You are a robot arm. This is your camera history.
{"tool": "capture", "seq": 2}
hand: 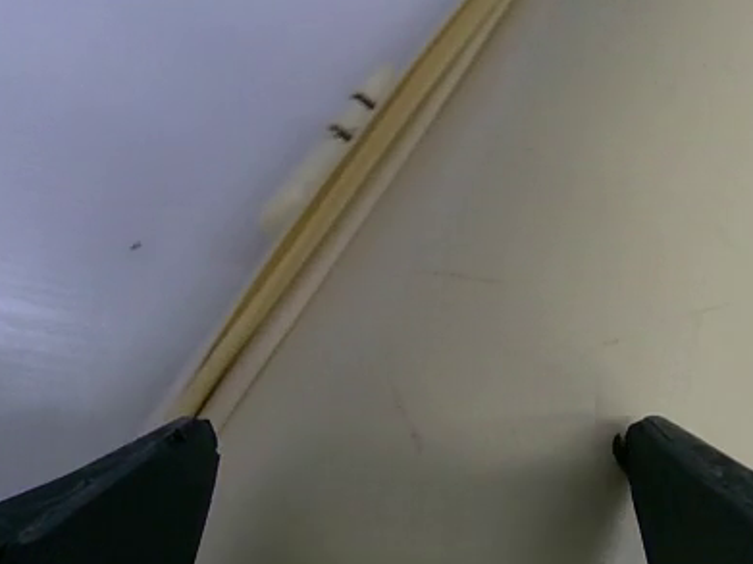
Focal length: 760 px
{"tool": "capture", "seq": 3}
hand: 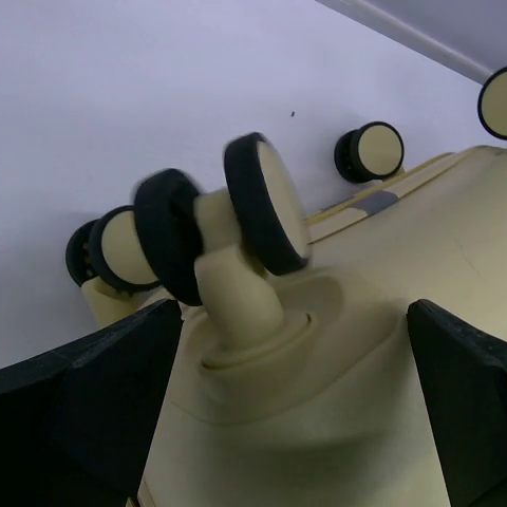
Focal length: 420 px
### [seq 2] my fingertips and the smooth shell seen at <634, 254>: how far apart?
6 cm.

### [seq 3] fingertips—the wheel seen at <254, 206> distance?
4 cm.

